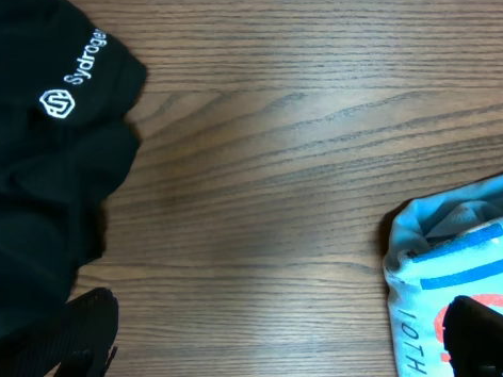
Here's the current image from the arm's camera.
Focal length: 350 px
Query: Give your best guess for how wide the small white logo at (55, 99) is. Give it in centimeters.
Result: About 1.7 centimeters
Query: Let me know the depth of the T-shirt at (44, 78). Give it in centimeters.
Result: About 19.0 centimeters
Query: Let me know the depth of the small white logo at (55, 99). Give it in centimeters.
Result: About 19.2 centimeters
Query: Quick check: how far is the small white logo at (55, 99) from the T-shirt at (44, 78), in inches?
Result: About 0.5 inches
